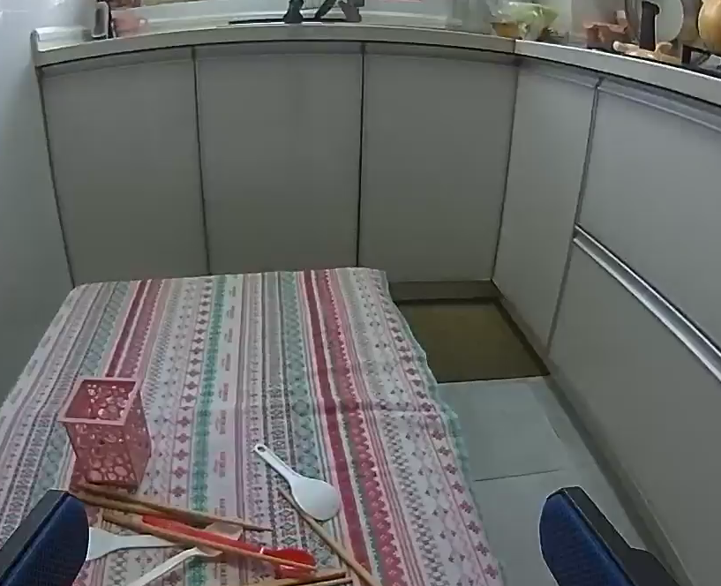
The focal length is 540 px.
Operator: Pixel 443,267 and pixel 140,65: which one is nearer to the camera?
Robot: pixel 140,65
Operator: Pixel 443,267 from pixel 100,300, distance in cm? Roughly is fine. Leave out the unit.
Robot: 96
Operator: Please tell me whether pixel 582,470 or pixel 524,193 is farther from the camera.
Robot: pixel 524,193
Operator: Let me know whether pixel 714,0 is farther from the camera than 140 cm.
Robot: no
